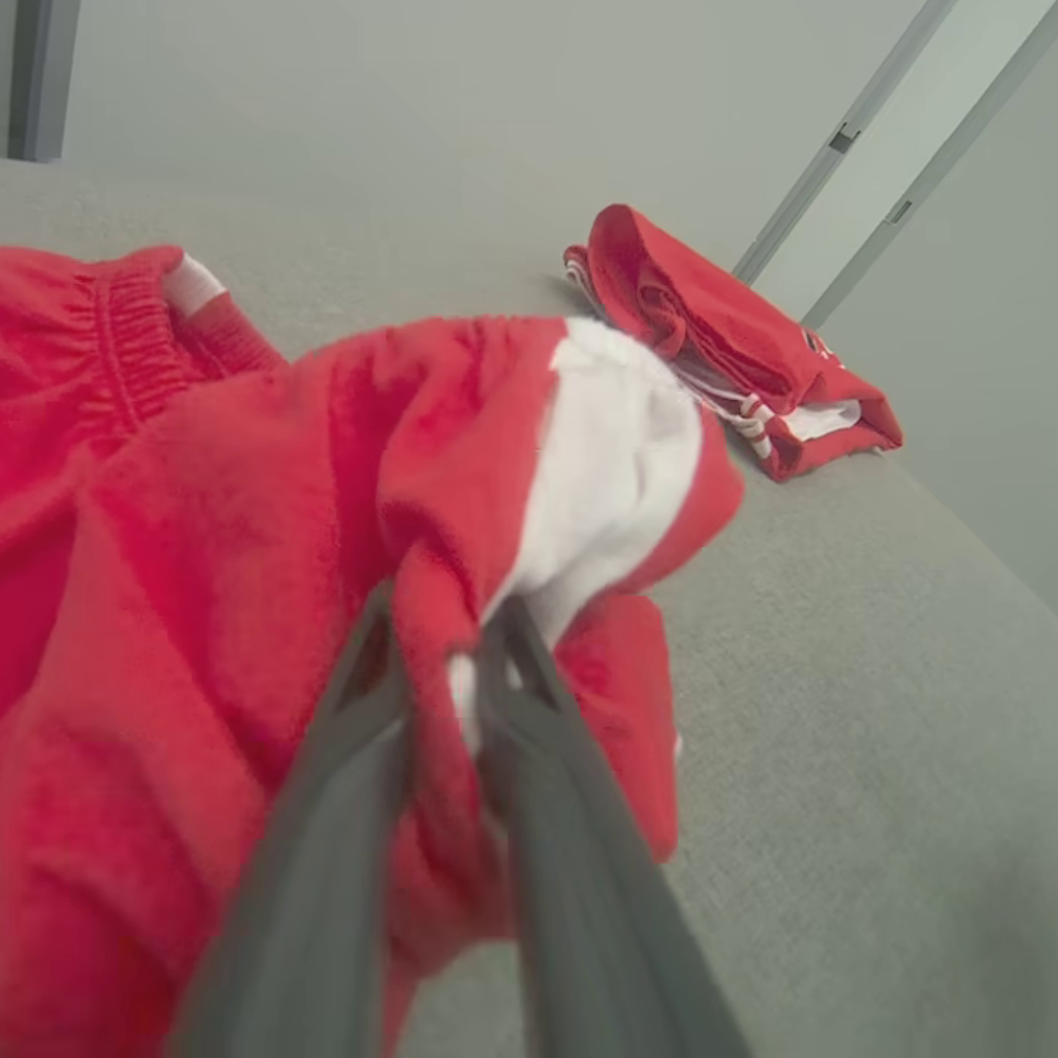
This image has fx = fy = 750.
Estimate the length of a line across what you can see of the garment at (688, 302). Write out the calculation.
Actual span ≈ 19.0 cm
Opposite edges: (598, 216), (846, 454)
Span in pixels = √((846 − 598)² + (454 − 216)²) = 344 px
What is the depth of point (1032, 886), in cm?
24.7
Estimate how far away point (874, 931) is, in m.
0.197
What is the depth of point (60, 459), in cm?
15.2
